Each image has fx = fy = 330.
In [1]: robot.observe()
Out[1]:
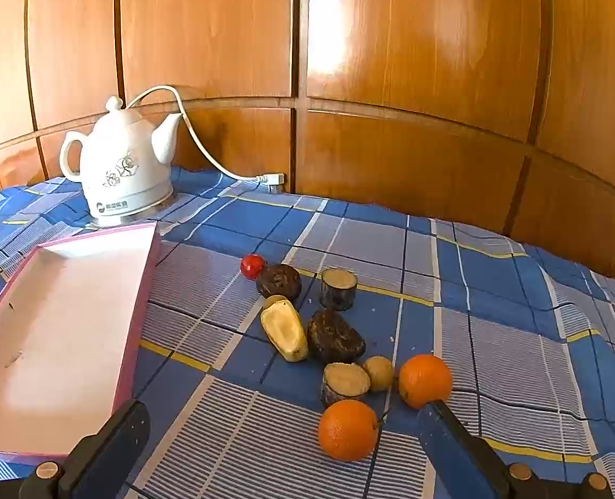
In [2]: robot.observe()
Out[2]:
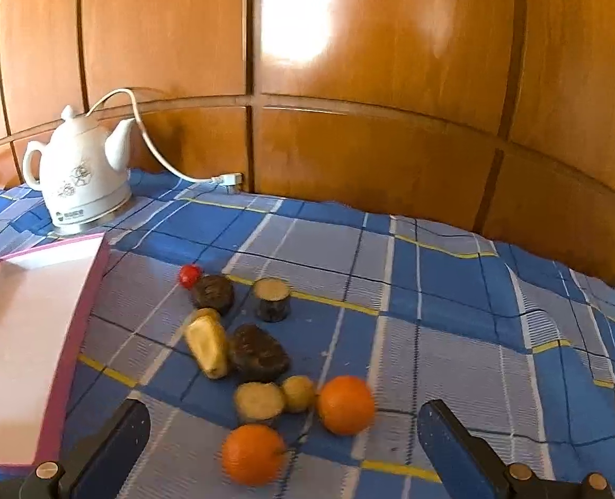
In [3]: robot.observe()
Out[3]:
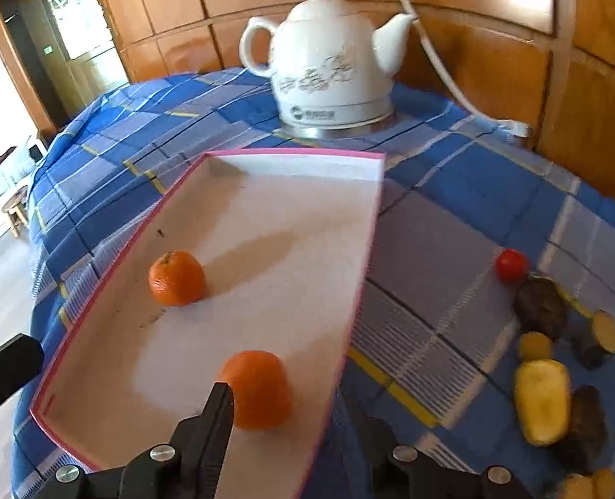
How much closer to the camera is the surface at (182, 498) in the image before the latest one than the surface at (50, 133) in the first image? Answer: 49.2cm.
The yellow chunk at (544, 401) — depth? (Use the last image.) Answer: Approx. 12.7cm.
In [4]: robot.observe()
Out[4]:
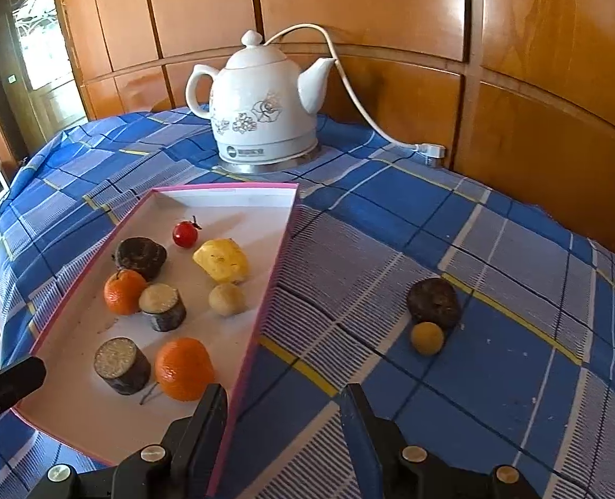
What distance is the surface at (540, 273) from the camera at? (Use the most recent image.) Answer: Approx. 28.1cm.
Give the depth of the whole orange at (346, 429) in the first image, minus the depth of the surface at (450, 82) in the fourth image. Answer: -22.2cm.
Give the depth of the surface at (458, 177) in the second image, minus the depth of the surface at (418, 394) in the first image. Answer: 26.0cm.
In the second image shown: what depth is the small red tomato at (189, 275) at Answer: Approx. 30.8cm.
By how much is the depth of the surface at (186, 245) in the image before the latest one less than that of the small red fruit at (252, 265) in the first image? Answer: 5.9cm.
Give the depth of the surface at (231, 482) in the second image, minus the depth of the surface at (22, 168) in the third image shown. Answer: -126.5cm.
